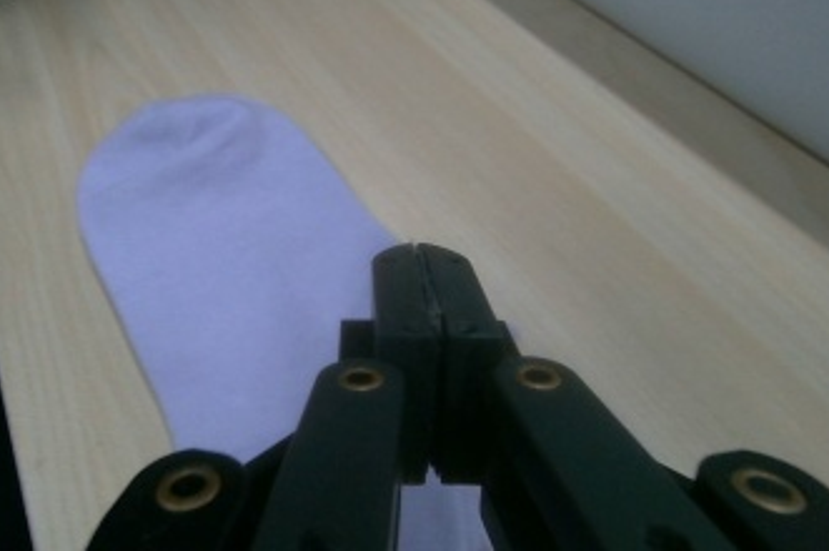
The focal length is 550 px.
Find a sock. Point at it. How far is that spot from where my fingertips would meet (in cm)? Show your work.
Where the fingertips would meet: pixel (407, 282), depth: about 11.2 cm
Sock: pixel (211, 276), depth: about 17.4 cm
Ahead = object depth - fingertip depth = 17.4 - 11.2 = 6.2 cm
Right of the fingertips: about -5.8 cm
Down from the fingertips: about 0.2 cm
Total distance = sqrt(ahead^2 + right^2 + down^2) = sqrt(6.2^2 + (-5.8)^2 + 0.2^2) = 8.5 cm
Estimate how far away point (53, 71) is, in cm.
23.8
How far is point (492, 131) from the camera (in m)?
0.202
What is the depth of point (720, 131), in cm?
19.5
